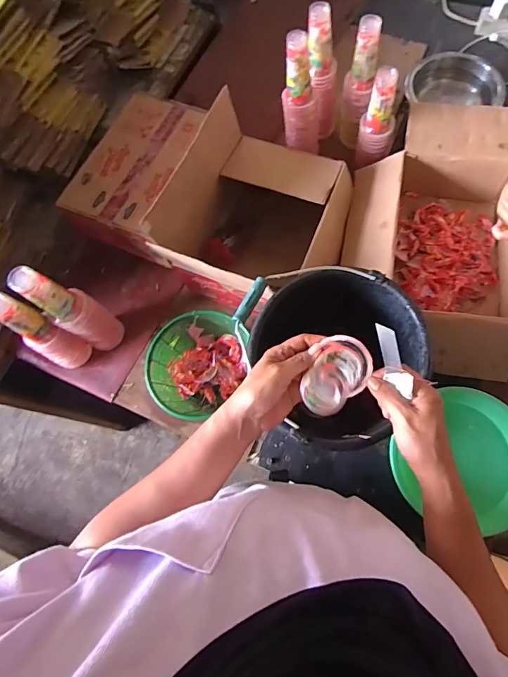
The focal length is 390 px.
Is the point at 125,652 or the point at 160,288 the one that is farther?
the point at 160,288

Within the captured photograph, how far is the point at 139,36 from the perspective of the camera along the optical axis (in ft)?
3.42

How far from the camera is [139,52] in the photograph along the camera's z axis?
3.446ft

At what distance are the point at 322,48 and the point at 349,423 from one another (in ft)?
2.49

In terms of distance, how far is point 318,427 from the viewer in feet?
2.69

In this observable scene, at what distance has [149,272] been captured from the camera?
35.26 inches

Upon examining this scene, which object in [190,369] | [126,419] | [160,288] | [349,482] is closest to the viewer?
[349,482]

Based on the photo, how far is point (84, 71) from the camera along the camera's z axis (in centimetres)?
91.1

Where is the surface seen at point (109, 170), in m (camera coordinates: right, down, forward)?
(-0.302, -0.361, 0.858)

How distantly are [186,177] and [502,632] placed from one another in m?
0.73

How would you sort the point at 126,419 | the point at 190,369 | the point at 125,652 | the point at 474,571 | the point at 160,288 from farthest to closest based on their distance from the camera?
the point at 126,419, the point at 160,288, the point at 190,369, the point at 474,571, the point at 125,652

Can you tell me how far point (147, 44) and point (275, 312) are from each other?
0.93 metres

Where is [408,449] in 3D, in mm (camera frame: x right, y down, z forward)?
(163, 115, 401)

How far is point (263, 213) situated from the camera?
825 millimetres

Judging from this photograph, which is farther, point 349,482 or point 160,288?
point 160,288

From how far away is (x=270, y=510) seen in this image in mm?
326

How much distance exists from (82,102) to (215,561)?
3.383 feet

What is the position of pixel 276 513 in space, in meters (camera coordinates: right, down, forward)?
(0.020, 0.141, 0.322)

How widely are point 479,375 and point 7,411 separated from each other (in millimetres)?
1656

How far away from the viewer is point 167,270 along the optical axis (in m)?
0.90

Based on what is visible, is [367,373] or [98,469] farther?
[98,469]

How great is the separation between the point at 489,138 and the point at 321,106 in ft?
1.20

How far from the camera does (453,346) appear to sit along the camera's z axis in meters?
0.70
